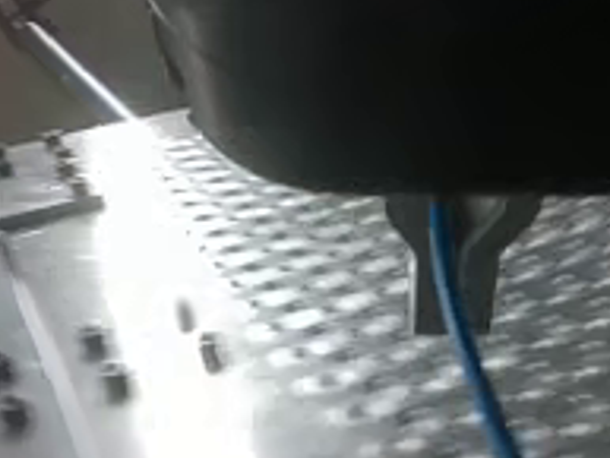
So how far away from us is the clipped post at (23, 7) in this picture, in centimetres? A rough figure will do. Around 101 centimetres.
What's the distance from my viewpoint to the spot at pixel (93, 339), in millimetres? It's about 329 millimetres away.
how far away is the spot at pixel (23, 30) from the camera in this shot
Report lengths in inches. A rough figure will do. Maybe 39 inches.
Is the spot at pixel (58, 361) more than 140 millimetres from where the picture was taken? Yep.
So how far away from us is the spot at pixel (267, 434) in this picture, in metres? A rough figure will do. 0.26 metres, roughly.
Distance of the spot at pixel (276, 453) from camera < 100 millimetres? Nope.
